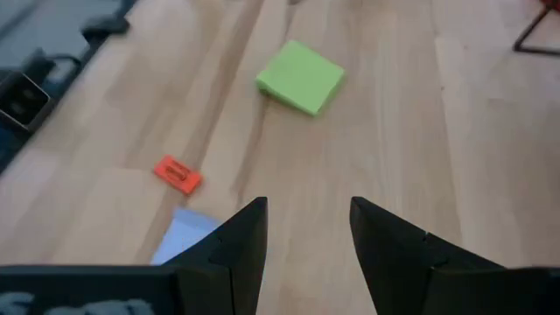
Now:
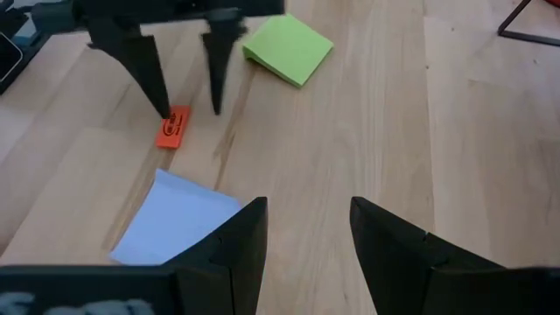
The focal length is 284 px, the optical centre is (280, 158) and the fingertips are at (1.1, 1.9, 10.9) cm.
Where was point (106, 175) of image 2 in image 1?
[126, 215]
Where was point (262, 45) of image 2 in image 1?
[274, 76]
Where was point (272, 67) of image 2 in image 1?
[285, 98]
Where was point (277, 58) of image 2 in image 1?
[290, 87]
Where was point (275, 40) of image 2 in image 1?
[286, 71]
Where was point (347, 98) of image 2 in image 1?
[362, 124]
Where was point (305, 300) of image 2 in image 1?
out of view
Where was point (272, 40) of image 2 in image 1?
[284, 71]
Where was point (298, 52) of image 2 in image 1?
[310, 80]
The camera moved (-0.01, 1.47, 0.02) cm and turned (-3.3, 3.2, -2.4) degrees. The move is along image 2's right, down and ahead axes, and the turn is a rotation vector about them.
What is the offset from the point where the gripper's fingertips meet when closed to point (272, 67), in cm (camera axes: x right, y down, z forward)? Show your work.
In image 1: (285, 98)
Lens distortion: small
Without the rotation = (285, 98) rotated by (3.3, -3.2, 2.4) degrees = (272, 81)
Disparity in y = 81 - 67 = 14 px
Pixels from centre = 81 - 158 = -77 px
Depth = (focal length * move down - pixels from centre * move ahead) / disparity = (284 * 1.47 - (-77) * 0.02) / 14 = (417.48 - (-1.54)) / 14 = 419.02 / 14 = 29.9 cm
Right of the camera = (x - centre x) * depth / focal length = (272 - 280) * 29.9 / 284 = -0.8 cm
Down from the camera = (y - centre y) * depth / focal length = (67 - 158) * 29.9 / 284 = -9.6 cm
From the fingertips = (right, down, depth) - fingertips = (-0.8, -9.6, 29.9) - (1.1, 1.9, 10.9) = (-1.9, -11.5, 19.0) cm
Between the fingers? no
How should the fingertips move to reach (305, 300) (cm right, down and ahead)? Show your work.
In image 1: out of view, so can't triangulate
Estimated depth ≈ 20.9 cm
Right of the camera = (x - centre x) * depth / focal length = (305 - 280) * 20.9 / 284 = 1.8 cm
Down from the camera = (y - centre y) * depth / focal length = (300 - 158) * 20.9 / 284 = 10.4 cm
From the fingertips = (right, down, depth) - fingertips = (1.8, 10.4, 20.9) - (1.1, 1.9, 10.9) = (0.7, 8.5, 10.0) cm
Between the fingers? no
